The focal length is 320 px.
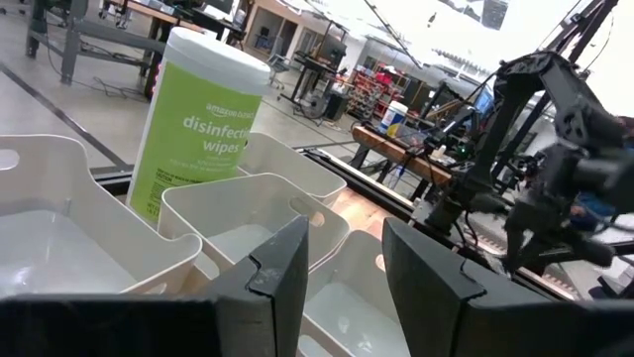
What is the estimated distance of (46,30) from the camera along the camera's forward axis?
9.860 ft

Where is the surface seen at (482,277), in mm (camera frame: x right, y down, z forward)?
(34, 20, 66)

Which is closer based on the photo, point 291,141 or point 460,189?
point 460,189

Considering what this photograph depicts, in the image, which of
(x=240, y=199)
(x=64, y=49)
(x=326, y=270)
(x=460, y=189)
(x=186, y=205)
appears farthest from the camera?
(x=64, y=49)

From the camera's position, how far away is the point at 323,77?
16.467ft

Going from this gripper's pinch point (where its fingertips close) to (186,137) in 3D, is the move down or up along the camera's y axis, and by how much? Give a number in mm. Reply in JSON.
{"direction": "up", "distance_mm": 62}

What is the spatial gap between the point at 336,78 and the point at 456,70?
176.2cm

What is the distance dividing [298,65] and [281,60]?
275 millimetres

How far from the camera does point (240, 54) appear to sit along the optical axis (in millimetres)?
341

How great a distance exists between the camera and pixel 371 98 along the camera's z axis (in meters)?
4.969

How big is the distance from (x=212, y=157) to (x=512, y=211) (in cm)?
43.3

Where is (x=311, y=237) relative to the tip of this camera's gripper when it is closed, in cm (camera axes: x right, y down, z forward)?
(-2.0, 5.6, 31.9)

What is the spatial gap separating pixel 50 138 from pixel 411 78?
5042 millimetres

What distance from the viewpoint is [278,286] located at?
0.204 feet

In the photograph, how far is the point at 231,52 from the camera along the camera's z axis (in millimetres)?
325

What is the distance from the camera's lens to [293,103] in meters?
5.119

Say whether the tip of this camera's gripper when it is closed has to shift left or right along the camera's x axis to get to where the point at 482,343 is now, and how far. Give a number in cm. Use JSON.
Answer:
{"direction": "right", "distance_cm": 1.8}

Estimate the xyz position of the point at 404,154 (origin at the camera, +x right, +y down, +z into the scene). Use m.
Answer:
(0.492, -0.155, 1.849)

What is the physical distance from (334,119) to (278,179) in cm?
476.7

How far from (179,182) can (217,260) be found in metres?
0.124

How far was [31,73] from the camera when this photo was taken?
269.0 cm

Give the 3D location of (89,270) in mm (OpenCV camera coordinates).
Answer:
(-201, 78, 279)

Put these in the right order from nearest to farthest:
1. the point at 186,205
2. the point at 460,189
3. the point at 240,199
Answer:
the point at 186,205, the point at 240,199, the point at 460,189

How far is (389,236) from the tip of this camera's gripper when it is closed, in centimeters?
1.7

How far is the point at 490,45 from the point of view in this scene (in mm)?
4415

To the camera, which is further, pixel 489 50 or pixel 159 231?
pixel 489 50

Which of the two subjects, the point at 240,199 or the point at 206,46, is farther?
the point at 240,199
